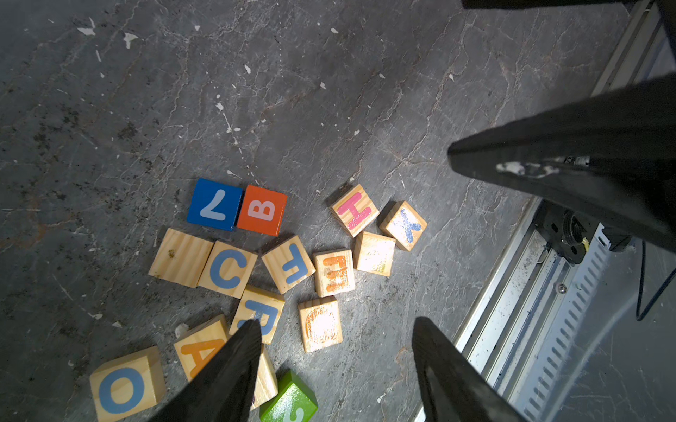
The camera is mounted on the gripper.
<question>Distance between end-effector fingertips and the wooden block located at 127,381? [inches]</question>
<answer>approx 5.7 in</answer>
